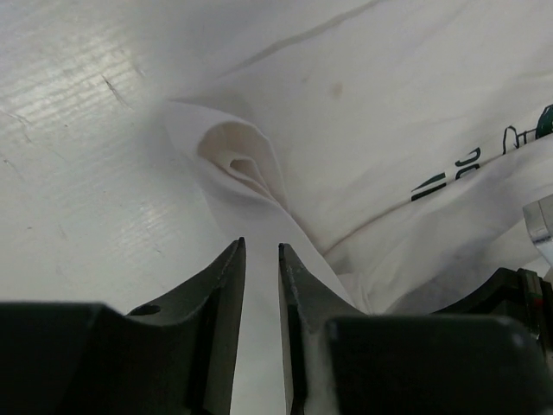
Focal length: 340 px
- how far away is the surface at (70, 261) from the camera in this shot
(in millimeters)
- 195 mm
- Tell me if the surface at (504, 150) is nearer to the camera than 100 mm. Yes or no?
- no
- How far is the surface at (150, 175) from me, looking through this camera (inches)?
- 7.5 in
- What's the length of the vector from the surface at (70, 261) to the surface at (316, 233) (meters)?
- 0.154 m
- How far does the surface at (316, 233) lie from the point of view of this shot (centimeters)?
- 23.5 cm
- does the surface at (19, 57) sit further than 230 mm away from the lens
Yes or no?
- no
